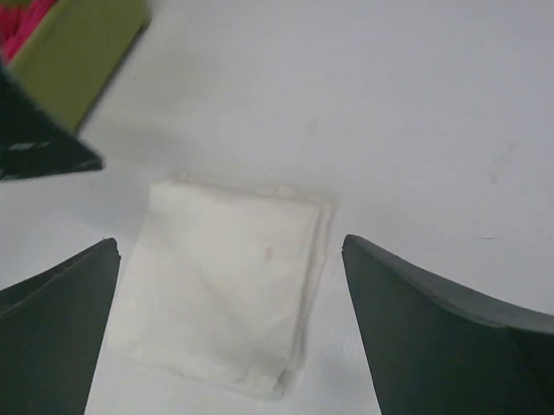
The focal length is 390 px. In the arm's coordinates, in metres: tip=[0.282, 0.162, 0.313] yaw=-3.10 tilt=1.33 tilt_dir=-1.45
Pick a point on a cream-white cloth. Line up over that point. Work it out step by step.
Cream-white cloth: at (217, 285)
Where the gripper would land: (322, 333)
Offset right in the picture ≈ -0.113 m
Offset up in the picture ≈ 0.056 m
Picture right, in the arm's axes = (cos(yaw), sin(yaw)) = (cos(-3.10), sin(-3.10)) = (-0.999, -0.042)
Picture up, in the arm's axes = (-sin(yaw), cos(yaw)) = (0.042, -0.999)
Move = offset right × picture right + offset up × picture up = -0.113 × (-0.999, -0.042) + 0.056 × (0.042, -0.999) = (0.115, -0.051) m
Target = tip + move = (0.282, 0.162) + (0.115, -0.051) = (0.397, 0.111) m
Length of the move = √(0.115² + (-0.051)²) = 0.126 m
Lined up before moving (within 0.02 m)? 0.126 ≥ 0.02, so no
